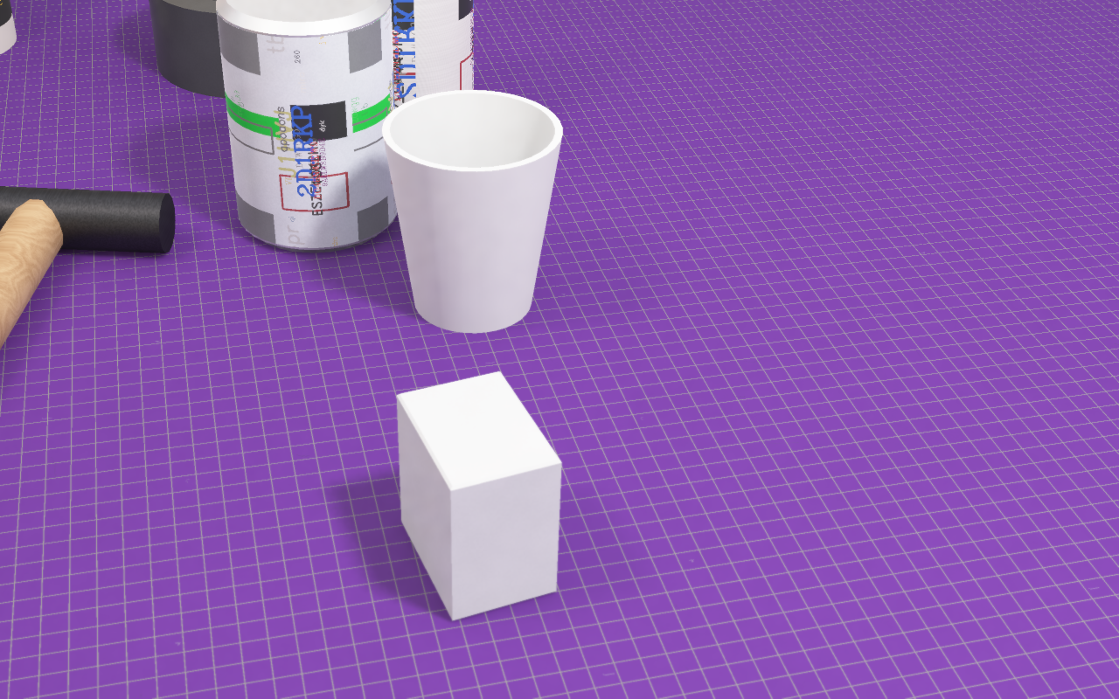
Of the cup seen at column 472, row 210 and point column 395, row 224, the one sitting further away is point column 395, row 224.
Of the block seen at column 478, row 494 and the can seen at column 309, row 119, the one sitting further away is the can.
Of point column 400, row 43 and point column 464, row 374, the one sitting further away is point column 400, row 43.
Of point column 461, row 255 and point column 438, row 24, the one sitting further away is point column 438, row 24.
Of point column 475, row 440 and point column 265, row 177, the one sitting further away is point column 265, row 177.
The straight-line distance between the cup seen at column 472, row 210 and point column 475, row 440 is 13.6 centimetres.
